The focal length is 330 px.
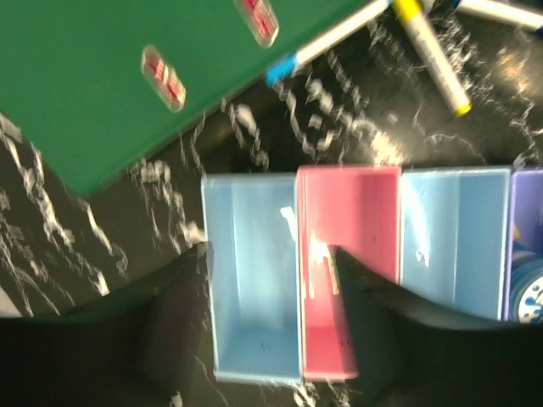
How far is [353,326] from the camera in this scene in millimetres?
103

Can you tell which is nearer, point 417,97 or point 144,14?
point 144,14

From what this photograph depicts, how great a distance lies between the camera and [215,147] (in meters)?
0.322

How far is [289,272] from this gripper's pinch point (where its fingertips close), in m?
0.189

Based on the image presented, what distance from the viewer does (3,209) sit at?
362mm

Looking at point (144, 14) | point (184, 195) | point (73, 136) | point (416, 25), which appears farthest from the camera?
point (184, 195)

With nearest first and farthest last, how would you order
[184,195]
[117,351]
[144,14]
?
[117,351] → [144,14] → [184,195]

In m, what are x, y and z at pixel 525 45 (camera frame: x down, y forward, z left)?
(-0.136, 0.276, -0.213)

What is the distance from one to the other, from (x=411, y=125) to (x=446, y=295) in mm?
165

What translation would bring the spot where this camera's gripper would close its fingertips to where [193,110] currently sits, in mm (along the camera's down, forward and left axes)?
(-91, 97, 57)

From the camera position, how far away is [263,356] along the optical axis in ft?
0.961

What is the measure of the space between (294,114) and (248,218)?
10.9 cm

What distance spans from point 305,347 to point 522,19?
0.319m

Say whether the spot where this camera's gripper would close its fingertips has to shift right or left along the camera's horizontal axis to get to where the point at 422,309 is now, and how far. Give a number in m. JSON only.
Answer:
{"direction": "right", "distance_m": 0.037}

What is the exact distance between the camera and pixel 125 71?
23.4cm

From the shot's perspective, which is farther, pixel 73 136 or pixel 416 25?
pixel 416 25

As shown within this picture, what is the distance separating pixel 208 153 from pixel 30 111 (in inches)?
5.65

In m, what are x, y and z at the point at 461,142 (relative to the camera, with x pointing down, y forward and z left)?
(-0.057, 0.295, -0.169)

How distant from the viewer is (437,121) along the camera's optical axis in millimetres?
294

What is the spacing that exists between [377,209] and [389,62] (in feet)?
0.431

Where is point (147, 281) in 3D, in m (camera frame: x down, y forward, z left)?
(0.022, 0.096, 0.037)

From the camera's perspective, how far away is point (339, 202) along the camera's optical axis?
0.313 metres

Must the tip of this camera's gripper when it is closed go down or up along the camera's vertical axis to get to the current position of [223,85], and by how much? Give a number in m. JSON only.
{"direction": "up", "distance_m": 0.108}

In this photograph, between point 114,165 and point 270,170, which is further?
point 270,170

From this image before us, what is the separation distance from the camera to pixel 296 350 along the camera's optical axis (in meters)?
0.300

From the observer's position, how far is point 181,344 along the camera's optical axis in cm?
10.3

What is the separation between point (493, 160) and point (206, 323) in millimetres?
324
